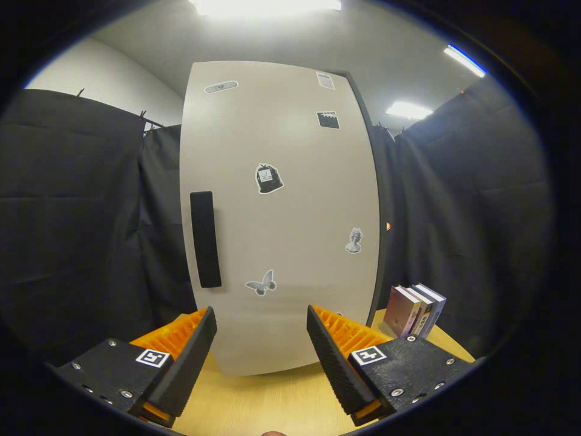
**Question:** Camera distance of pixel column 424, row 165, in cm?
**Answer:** 101cm

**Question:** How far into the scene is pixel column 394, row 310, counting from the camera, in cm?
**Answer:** 54cm

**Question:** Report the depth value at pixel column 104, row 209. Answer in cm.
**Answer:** 66cm

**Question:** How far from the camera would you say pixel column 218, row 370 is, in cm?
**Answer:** 40cm

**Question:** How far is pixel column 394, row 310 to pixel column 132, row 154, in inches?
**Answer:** 62in

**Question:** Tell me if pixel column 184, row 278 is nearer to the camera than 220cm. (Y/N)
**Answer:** Y

